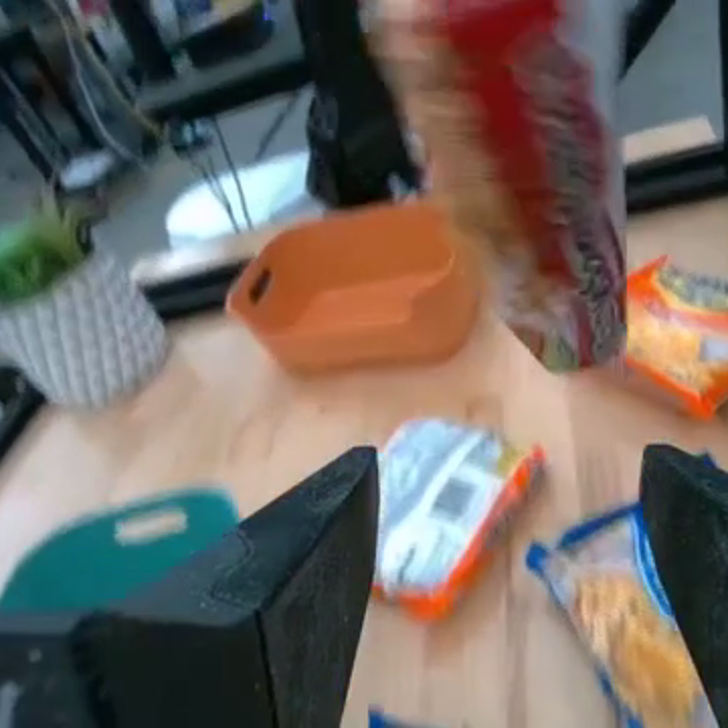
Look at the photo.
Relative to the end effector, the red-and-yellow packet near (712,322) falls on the right.
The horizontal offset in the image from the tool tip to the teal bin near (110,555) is 9.0 inches to the left.
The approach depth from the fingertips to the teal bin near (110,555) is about 9.8 inches.
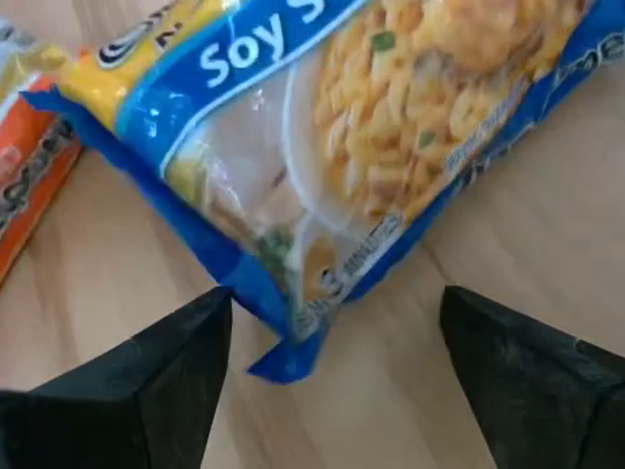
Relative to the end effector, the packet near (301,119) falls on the left.
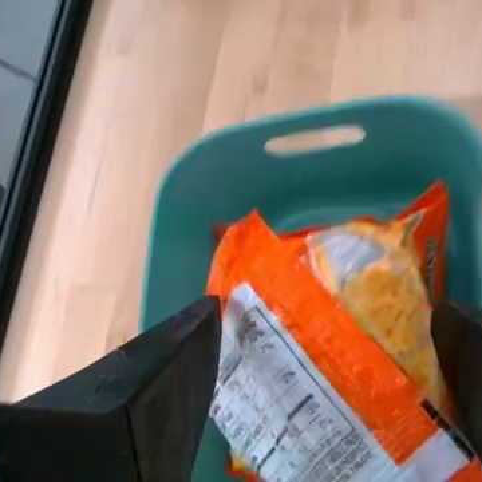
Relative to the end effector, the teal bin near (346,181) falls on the right.
